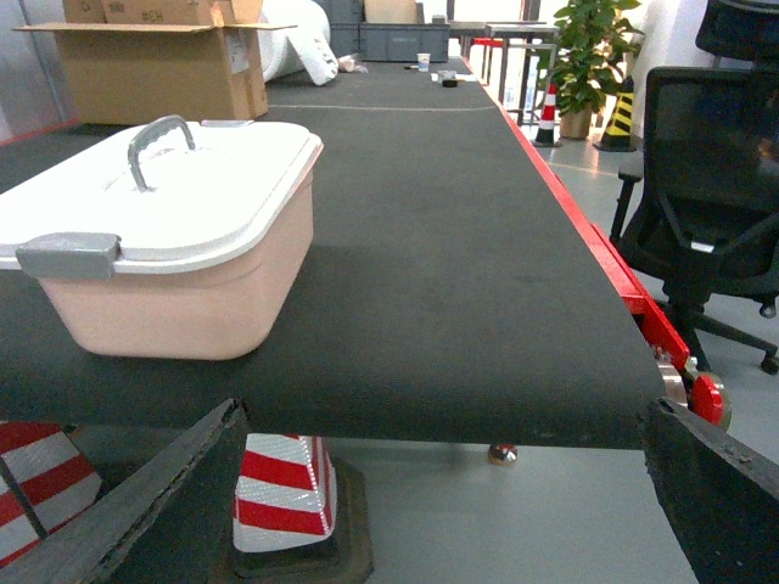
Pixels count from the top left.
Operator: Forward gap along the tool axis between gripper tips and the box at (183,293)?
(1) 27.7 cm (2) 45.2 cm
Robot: 1
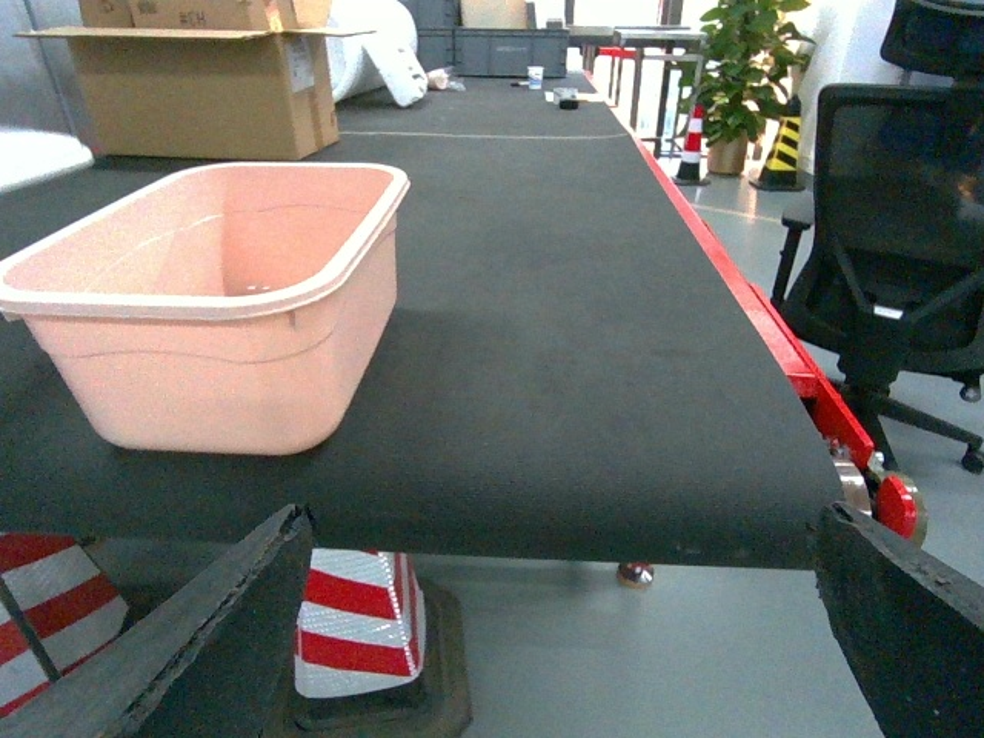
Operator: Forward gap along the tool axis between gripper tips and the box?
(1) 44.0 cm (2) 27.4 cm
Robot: 2
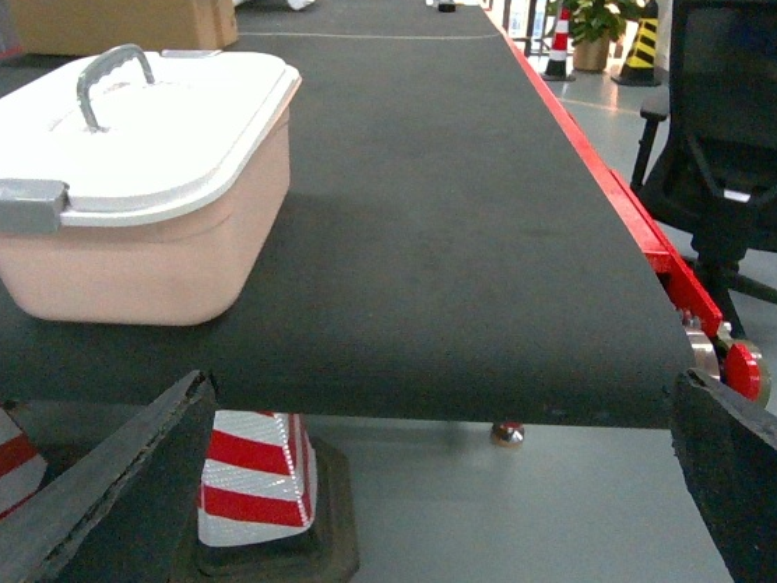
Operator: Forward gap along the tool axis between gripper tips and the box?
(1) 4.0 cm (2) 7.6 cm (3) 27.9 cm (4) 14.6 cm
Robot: 3
